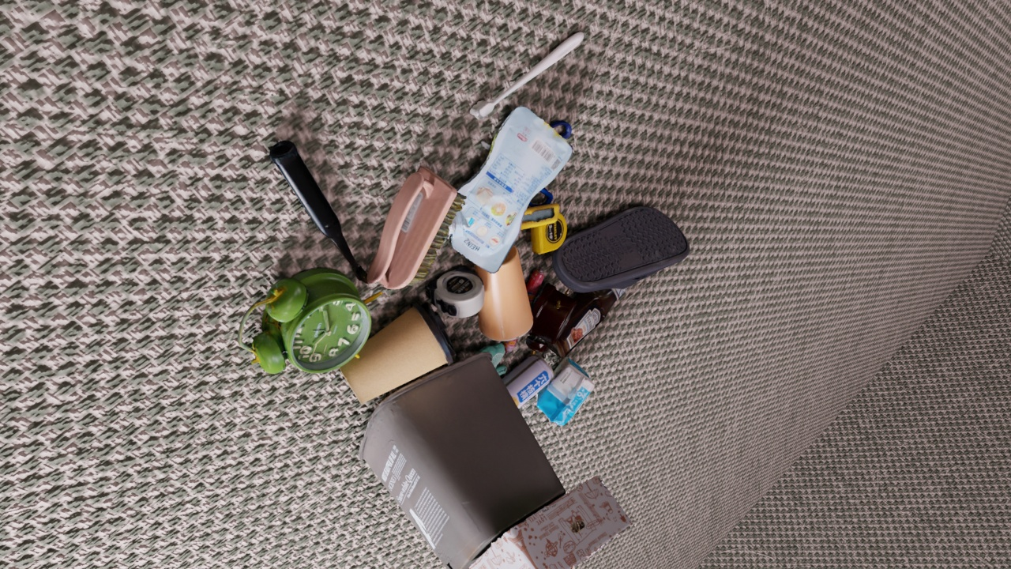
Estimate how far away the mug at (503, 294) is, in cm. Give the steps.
Endpoints: (511, 249), (527, 332)
Real size ≈ 11.6 cm
Size in the image = √((527 - 511)² + (332 - 249)²) = 85 px
Focal length ≈ 720 px
Depth = focal length × real size / size in the image = 720 × 11.6 / 85 = 98.3 cm
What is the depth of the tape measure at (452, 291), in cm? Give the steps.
Endpoints: (427, 291), (484, 291)
Real size ≈ 7.4 cm
Size in the image = 484 - 427 = 57 px
Depth = focal length × real size / size in the image = 720 × 7.4 / 57 = 93.5 cm
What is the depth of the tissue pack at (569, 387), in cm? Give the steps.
Endpoints: (583, 369), (547, 418)
Real size ≈ 10.1 cm
Size in the image = √((583 - 547)² + (418 - 369)²) = 61 px
Depth = focal length × real size / size in the image = 720 × 10.1 / 61 = 119.2 cm
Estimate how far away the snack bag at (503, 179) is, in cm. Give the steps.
Endpoints: (546, 122), (461, 255)
Real size ≈ 19.4 cm
Size in the image = √((546 - 461)² + (255 - 122)²) = 158 px
Depth = focal length × real size / size in the image = 720 × 19.4 / 158 = 88.4 cm
